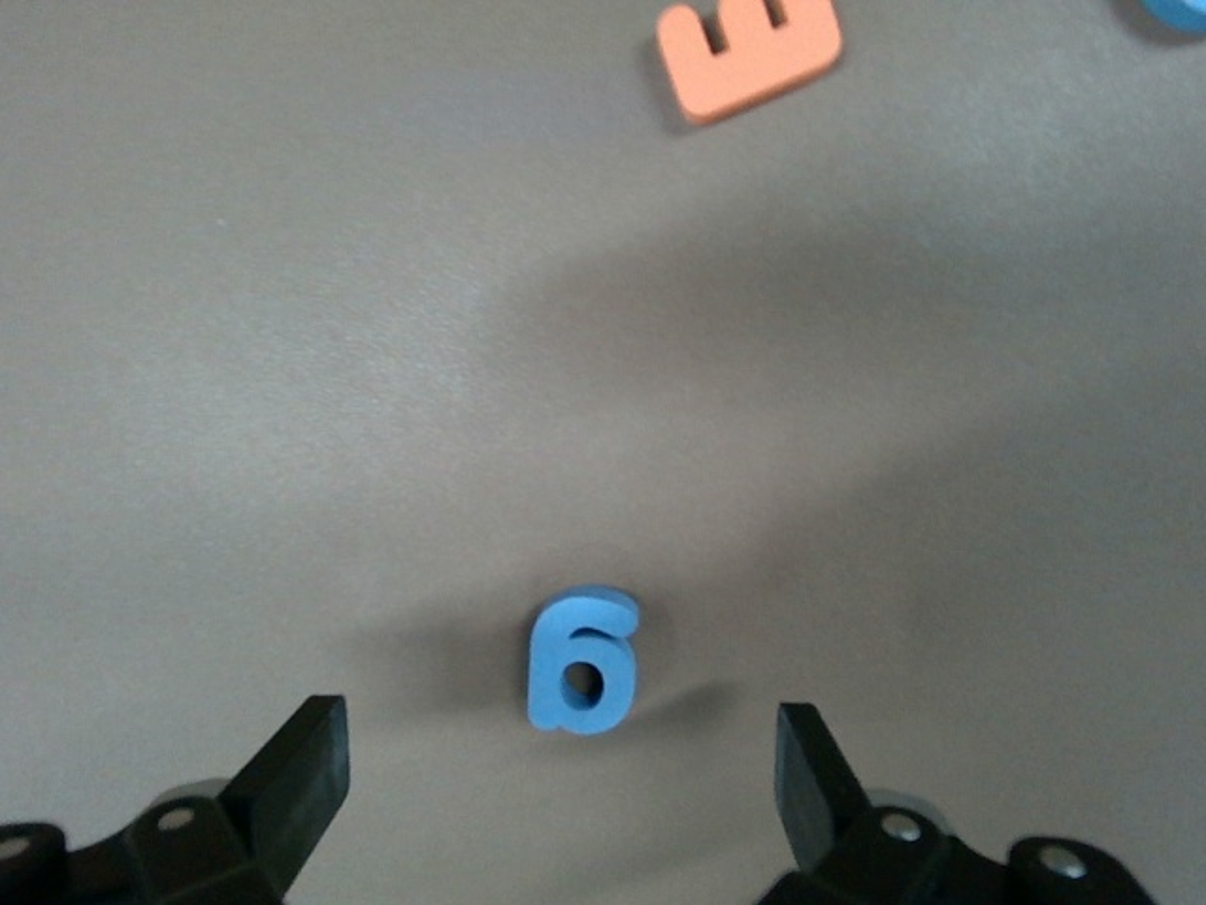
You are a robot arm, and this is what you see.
I'm about to grab the chunky blue foam letter at (585, 626). How wide is it? A rough figure will do.
2cm
Could you estimate how far the chunky blue foam letter at (585, 626) is from the camera?
1) 8cm
2) 23cm
3) 11cm
4) 16cm
4) 16cm
The chunky blue foam letter at (585, 626) — how long is it?
1) 5cm
2) 3cm
2) 3cm
